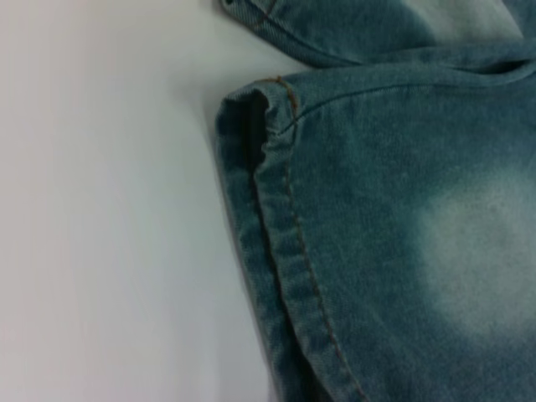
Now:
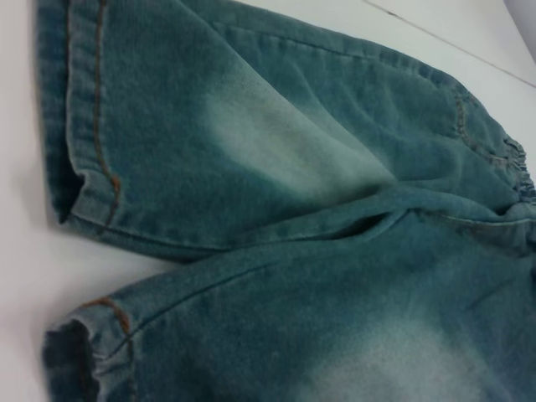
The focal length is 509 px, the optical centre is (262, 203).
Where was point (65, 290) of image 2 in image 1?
[228, 71]
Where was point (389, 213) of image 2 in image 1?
[529, 61]
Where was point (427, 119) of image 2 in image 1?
out of view
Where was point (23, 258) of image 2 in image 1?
[192, 32]
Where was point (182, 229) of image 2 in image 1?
[329, 39]
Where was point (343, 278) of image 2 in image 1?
[473, 120]
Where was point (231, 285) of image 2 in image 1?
[376, 96]
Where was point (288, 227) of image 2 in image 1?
[431, 53]
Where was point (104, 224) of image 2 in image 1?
[266, 11]
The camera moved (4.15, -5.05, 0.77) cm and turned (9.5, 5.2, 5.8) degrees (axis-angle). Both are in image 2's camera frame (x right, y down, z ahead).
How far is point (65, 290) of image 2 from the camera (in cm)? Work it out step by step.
Same point in image 1: (228, 71)
Lens distortion: small
With the camera's turn undone = (228, 71) rotated by (-9.5, -5.2, -5.8) degrees = (174, 163)
Parallax in y = 163 - 290 = -127 px
Pixels from centre = 163 - 203 = -40 px
Depth = (focal length * move down - pixels from centre * move ahead) / parallax = (509 * (-5.05) - (-40) * 0.77) / (-127) = (-2570.45 - (-30.8)) / (-127) = -2539.65 / (-127) = 20.0 cm
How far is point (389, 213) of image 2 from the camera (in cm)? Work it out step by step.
Same point in image 1: (529, 61)
Lens distortion: small
With the camera's turn undone = (529, 61) rotated by (-9.5, -5.2, -5.8) degrees = (455, 131)
Parallax in y = 131 - 213 = -82 px
Pixels from centre = 131 - 203 = -72 px
Depth = (focal length * move down - pixels from centre * move ahead) / parallax = (509 * (-5.05) - (-72) * 0.77) / (-82) = (-2570.45 - (-55.44)) / (-82) = -2515.01 / (-82) = 30.7 cm
